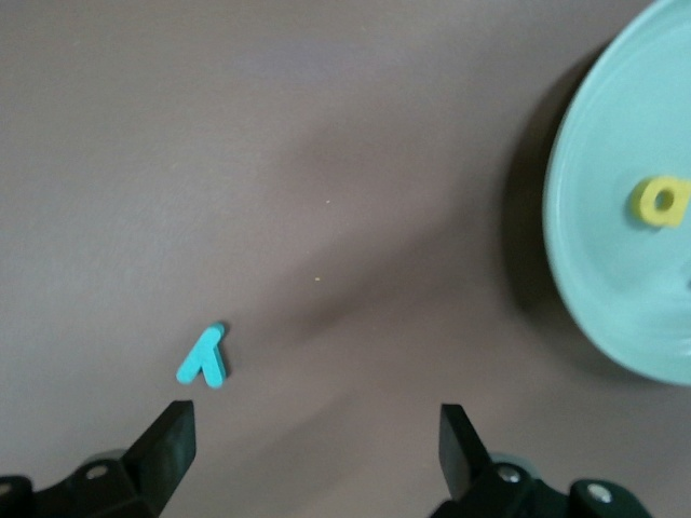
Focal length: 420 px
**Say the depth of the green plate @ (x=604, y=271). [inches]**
I'd estimate 8.6 inches.

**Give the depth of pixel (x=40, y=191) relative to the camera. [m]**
It's about 0.199 metres away.

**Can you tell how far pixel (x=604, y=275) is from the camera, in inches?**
Maybe 8.6 inches.

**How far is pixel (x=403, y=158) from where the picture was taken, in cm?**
Close to 20.8 centimetres.

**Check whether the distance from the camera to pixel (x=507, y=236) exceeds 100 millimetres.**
yes

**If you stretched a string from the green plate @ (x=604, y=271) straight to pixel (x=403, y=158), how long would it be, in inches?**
Approximately 4.8 inches.

